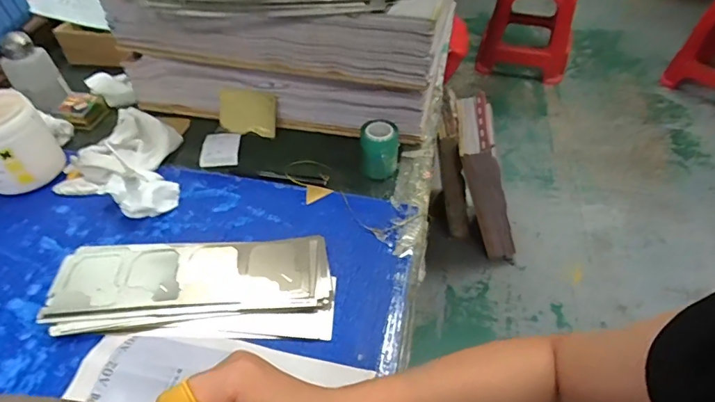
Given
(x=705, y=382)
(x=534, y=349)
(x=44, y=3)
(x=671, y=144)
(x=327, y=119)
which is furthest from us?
(x=671, y=144)

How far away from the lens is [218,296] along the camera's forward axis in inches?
18.19

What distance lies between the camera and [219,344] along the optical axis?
439mm

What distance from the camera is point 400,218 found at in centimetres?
55.6

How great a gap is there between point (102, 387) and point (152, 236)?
180 millimetres

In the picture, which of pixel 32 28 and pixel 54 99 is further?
pixel 32 28

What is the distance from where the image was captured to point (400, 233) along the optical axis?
1.777ft

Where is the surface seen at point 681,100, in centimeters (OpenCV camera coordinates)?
(136.4, -42.4, 189.9)

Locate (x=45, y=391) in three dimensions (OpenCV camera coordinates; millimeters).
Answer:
(-287, 175, 415)

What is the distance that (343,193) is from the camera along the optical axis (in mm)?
583

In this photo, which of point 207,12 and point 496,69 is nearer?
point 207,12

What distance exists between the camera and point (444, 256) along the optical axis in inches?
54.32

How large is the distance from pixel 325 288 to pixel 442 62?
0.50m

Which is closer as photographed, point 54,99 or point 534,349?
point 534,349

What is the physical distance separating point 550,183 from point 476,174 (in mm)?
608

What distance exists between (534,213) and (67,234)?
4.460 ft

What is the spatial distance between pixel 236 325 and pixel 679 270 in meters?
1.47

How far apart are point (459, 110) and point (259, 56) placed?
28.25 inches

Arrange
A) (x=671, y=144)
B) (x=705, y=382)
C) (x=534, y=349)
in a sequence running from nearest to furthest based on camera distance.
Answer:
(x=705, y=382) → (x=534, y=349) → (x=671, y=144)

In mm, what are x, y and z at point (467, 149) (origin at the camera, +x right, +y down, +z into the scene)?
(281, -131, 1154)

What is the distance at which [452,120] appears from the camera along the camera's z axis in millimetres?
1170

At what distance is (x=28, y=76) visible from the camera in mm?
657

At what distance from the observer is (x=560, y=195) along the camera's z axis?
62.30 inches
